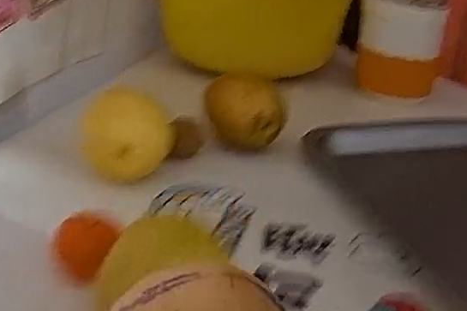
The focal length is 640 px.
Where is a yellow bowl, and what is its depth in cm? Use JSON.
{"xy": [248, 20], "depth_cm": 50.2}
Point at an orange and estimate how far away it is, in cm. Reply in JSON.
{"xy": [85, 245], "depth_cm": 26.8}
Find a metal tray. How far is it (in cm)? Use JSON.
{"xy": [462, 192], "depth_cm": 38.6}
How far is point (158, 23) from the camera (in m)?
0.628
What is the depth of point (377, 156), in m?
0.430
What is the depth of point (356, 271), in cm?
30.3
